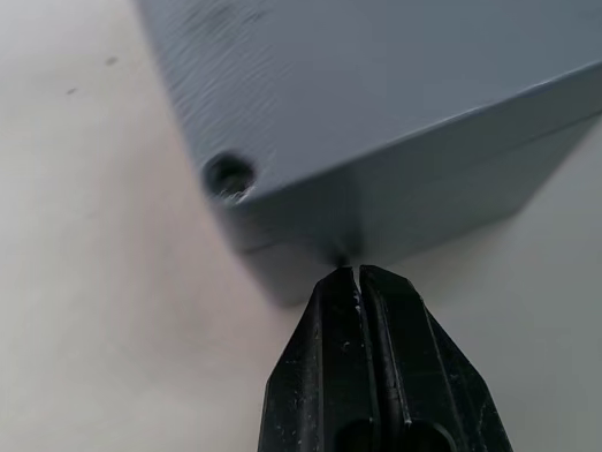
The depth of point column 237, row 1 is 8cm.
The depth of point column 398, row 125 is 6cm.
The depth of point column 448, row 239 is 11cm.
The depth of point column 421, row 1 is 7cm.
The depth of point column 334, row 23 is 7cm.
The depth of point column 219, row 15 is 8cm.
